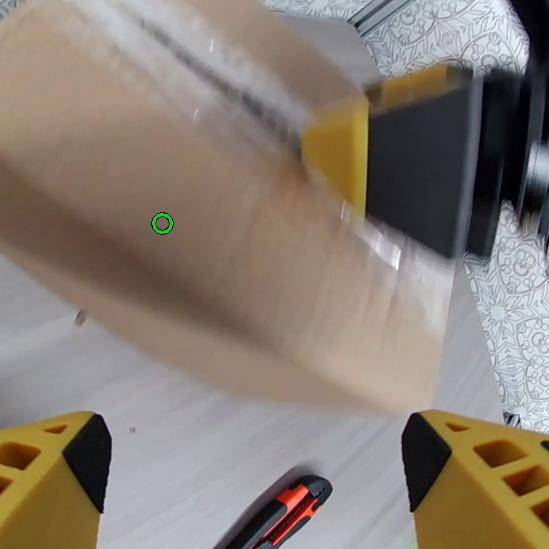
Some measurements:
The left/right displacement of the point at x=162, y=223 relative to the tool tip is 2.8 cm to the left.
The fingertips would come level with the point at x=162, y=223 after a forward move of 4.7 cm.
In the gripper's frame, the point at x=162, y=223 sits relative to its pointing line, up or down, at 3.7 cm up.
